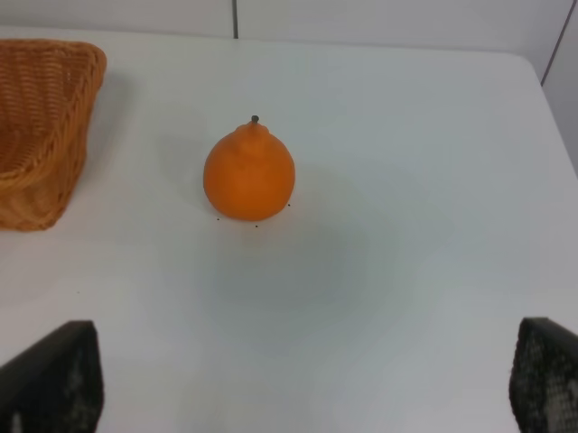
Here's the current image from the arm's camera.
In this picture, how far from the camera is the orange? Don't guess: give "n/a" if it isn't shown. The depth is 45.6 centimeters.
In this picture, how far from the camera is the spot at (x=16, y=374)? The depth is 9.3 centimeters.
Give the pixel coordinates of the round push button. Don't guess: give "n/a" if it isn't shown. n/a
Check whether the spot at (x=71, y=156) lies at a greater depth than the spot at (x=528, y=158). No.
